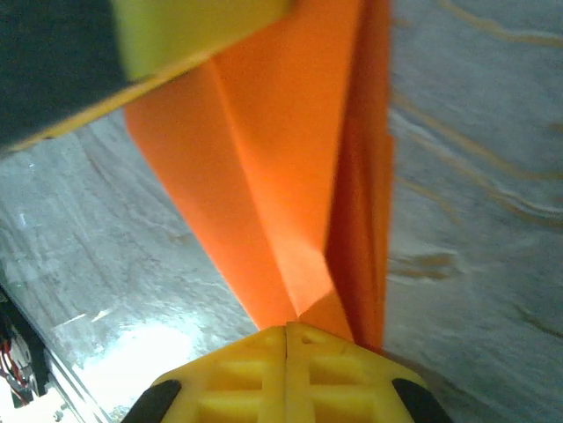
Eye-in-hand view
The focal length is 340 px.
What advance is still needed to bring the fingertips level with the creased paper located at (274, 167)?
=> 1.2 centimeters
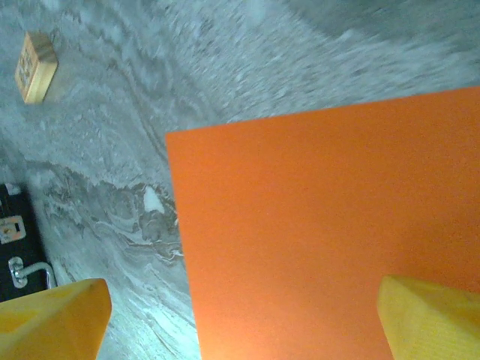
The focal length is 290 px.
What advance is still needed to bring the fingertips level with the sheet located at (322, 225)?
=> 2.8 centimeters
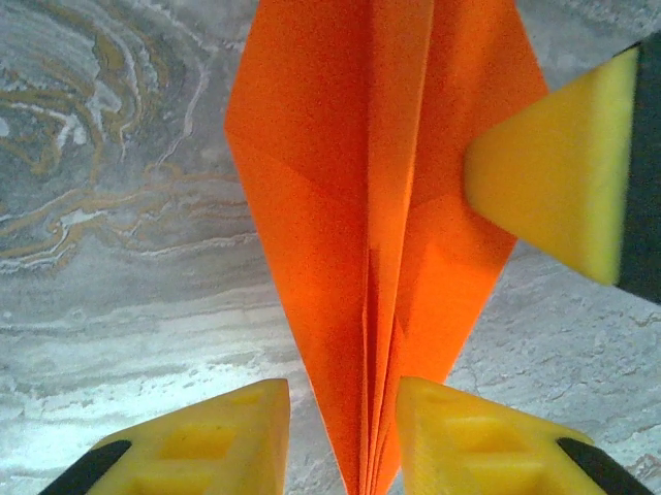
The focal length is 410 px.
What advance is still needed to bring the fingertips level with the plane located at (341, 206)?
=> 3.2 centimeters
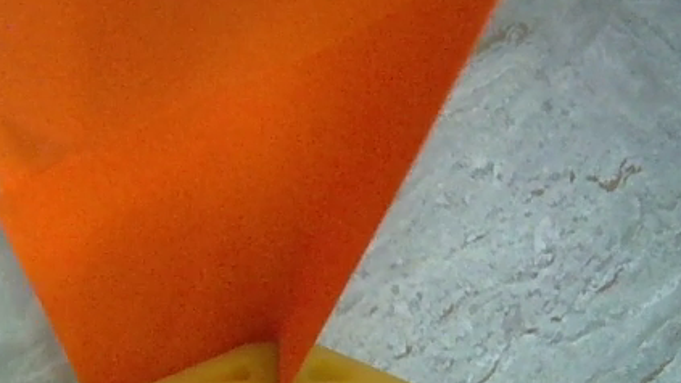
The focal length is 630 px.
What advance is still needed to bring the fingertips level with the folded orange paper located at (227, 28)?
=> 1.5 centimeters
